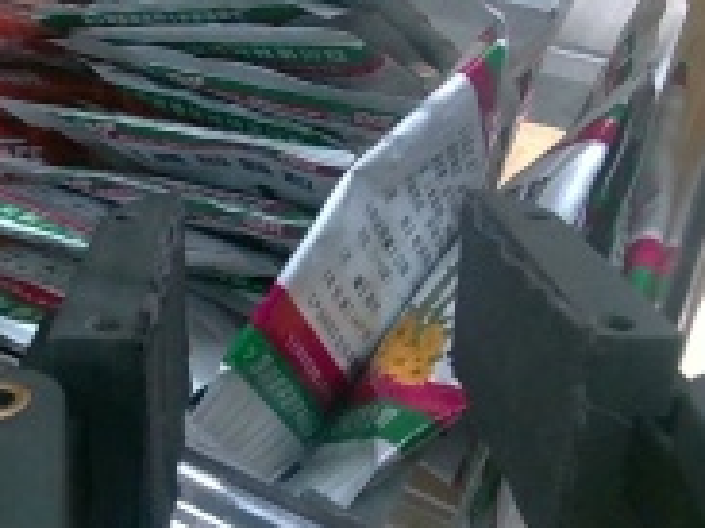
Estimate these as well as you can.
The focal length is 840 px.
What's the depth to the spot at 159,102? About 6.6 inches.
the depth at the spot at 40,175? About 6.1 inches.
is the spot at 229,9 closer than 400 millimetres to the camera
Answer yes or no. Yes.
